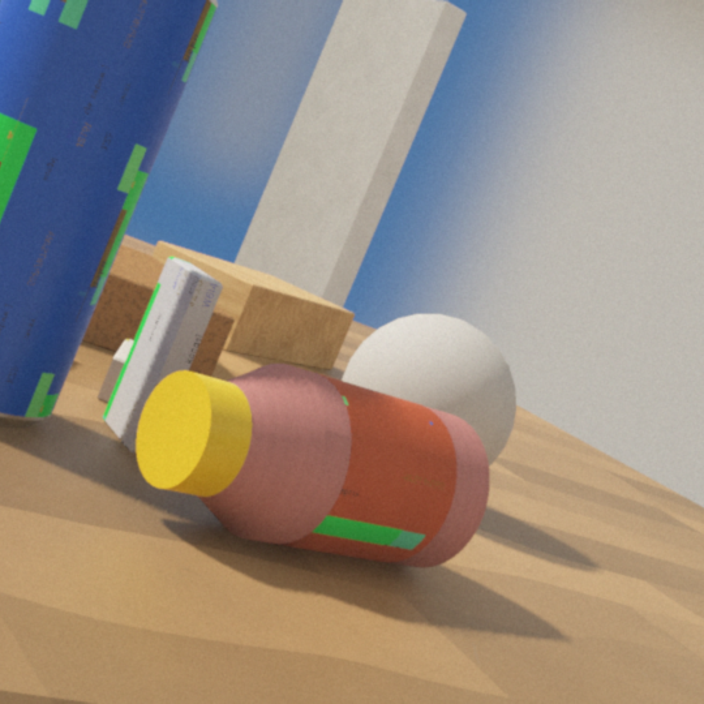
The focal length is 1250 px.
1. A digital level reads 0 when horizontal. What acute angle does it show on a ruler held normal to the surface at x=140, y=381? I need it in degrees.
Around 0°
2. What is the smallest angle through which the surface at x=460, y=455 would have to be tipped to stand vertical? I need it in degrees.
Around 43°
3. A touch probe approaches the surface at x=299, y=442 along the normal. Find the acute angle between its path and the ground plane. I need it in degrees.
Around 22°
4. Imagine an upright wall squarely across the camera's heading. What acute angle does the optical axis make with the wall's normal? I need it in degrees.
Around 5°
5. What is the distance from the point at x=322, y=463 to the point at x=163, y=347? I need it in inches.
Around 3.3 inches
